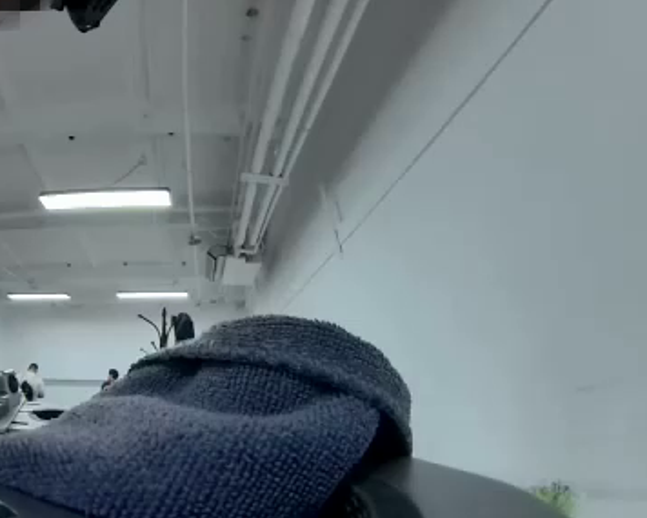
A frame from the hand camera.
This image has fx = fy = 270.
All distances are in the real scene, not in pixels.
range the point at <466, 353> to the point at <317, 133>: 211 cm
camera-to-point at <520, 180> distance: 86 cm
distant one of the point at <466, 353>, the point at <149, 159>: The point at <149, 159>
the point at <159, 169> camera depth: 267 cm
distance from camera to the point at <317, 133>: 239 cm
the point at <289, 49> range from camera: 124 cm
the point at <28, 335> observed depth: 335 cm
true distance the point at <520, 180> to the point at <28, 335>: 703 cm
